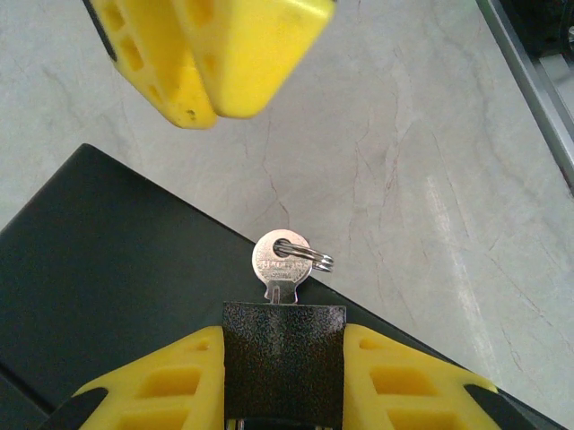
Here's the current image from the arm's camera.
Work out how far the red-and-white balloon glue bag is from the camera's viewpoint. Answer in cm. not in the image
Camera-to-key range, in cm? 9.6 centimeters
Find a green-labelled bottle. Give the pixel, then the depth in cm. no green-labelled bottle in view
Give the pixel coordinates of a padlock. (283, 351)
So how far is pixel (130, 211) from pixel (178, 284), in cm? 3.0 centimeters
